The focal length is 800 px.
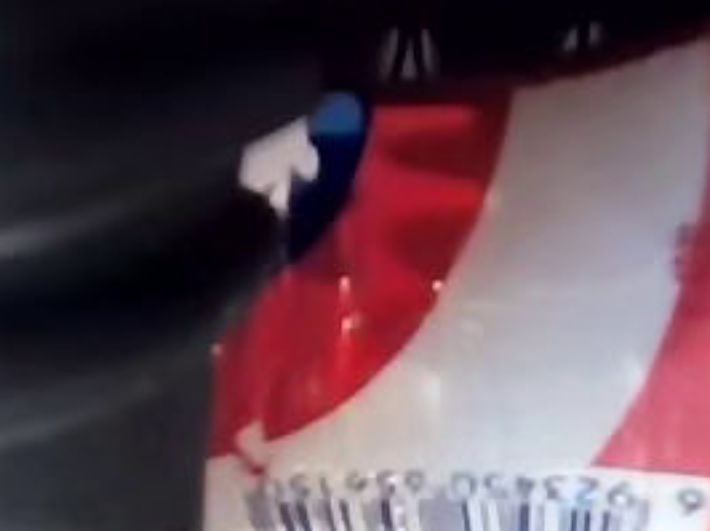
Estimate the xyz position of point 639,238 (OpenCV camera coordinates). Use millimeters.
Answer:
(28, -2, 82)

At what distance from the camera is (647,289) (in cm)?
8.0

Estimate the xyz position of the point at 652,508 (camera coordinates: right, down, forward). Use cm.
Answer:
(3.0, 2.4, 7.8)

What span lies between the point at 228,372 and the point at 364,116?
0.101 feet

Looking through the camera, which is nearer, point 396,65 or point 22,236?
point 22,236

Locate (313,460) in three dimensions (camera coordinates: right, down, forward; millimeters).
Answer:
(-4, 21, 85)

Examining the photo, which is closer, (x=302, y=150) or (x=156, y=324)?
(x=156, y=324)

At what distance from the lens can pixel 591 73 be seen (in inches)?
3.46

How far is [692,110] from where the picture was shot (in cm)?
8.3

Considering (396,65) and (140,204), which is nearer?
(140,204)

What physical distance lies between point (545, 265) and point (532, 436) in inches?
0.68

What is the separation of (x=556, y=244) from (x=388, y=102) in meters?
0.023

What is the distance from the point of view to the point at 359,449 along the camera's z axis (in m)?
0.084

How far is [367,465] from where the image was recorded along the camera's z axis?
0.084 m

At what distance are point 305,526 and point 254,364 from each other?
19 millimetres

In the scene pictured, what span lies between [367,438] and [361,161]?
0.096 ft

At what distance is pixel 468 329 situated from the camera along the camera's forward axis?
0.272 feet

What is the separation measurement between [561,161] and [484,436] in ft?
0.094

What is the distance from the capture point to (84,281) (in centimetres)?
5.7

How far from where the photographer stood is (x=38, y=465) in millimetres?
59

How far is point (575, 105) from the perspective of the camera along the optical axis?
87mm
